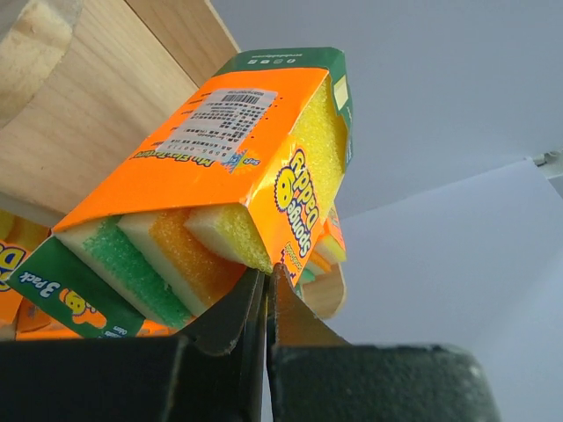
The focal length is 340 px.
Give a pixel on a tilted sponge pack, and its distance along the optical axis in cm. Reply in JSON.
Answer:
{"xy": [230, 168], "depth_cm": 12.2}

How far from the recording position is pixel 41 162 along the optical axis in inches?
5.75

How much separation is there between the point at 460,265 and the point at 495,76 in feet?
1.34

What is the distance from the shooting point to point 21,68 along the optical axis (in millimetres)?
103

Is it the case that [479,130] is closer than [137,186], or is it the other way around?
[137,186]

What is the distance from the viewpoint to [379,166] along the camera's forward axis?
78.3cm

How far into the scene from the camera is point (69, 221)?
0.385 ft

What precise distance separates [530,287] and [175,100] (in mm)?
797

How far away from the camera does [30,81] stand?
4.13 inches

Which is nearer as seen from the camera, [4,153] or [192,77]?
[4,153]

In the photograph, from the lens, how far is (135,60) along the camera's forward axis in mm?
239

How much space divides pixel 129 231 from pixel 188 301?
3.9 centimetres

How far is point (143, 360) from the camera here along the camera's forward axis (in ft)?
0.11

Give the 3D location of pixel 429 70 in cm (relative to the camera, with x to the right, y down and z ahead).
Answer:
(24.3, -24.4, 58.0)

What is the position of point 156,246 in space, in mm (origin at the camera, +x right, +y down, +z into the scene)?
(-46, 11, 119)

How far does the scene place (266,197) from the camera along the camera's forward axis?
0.400ft

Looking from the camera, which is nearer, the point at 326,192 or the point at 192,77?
the point at 326,192

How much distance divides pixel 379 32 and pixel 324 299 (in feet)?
1.32
